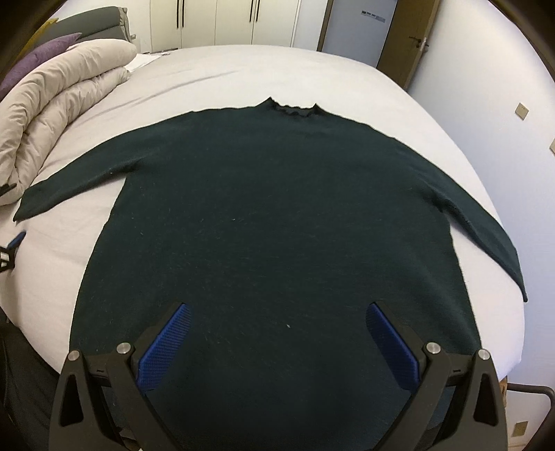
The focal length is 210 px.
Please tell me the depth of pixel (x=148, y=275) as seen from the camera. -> 20cm.
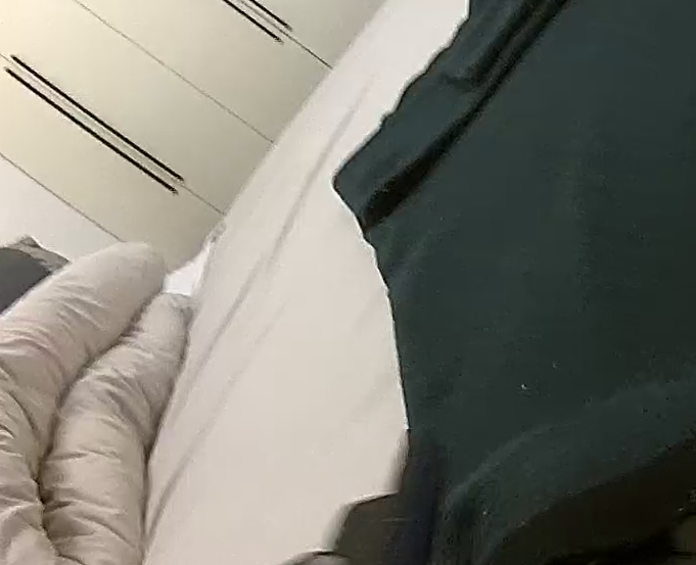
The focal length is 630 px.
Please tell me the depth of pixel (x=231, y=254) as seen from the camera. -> 121cm.
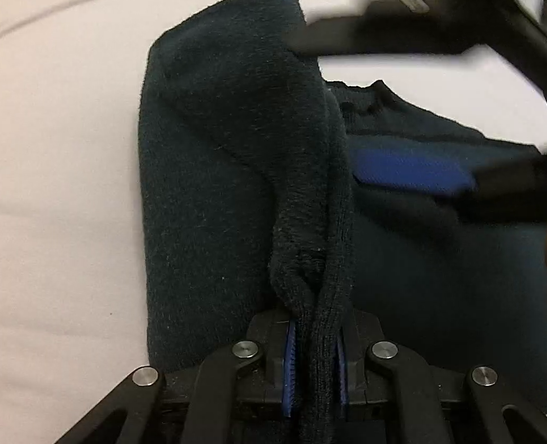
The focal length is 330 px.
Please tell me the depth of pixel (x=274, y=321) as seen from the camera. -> 10cm.
